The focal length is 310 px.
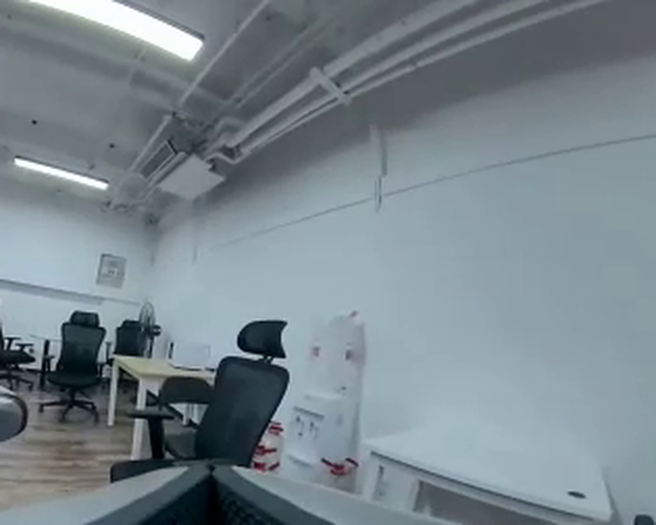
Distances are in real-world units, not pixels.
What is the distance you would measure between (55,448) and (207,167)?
289.0cm

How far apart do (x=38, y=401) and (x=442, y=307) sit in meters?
3.841

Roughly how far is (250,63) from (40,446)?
357.0 cm

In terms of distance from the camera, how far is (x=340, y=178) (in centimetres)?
237.6

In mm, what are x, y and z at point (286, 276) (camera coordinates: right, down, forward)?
(-319, 103, 2483)

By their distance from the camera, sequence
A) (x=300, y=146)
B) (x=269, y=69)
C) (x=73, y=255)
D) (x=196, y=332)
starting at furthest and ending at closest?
(x=73, y=255) > (x=196, y=332) > (x=300, y=146) > (x=269, y=69)

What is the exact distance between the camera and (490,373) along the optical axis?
1.430m

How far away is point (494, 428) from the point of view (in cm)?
133.2

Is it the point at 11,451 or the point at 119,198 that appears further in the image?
the point at 119,198

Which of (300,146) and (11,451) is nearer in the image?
(11,451)

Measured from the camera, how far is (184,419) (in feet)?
9.446

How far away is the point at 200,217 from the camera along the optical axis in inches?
148.10

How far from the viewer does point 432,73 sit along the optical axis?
6.783 feet

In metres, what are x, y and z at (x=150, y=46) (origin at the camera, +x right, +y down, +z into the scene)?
(-1.250, -1.822, 2.077)

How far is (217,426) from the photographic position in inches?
48.54

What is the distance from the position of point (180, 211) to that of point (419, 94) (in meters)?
3.545

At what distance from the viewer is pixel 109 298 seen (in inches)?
159.10

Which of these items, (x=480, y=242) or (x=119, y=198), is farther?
(x=119, y=198)

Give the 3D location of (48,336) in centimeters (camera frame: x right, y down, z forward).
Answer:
(-395.4, 97.5, 323.2)

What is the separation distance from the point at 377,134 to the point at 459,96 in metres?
0.570

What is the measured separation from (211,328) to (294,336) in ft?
3.966

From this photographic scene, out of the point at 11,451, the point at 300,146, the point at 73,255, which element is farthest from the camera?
the point at 73,255

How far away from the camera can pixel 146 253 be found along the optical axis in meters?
4.651
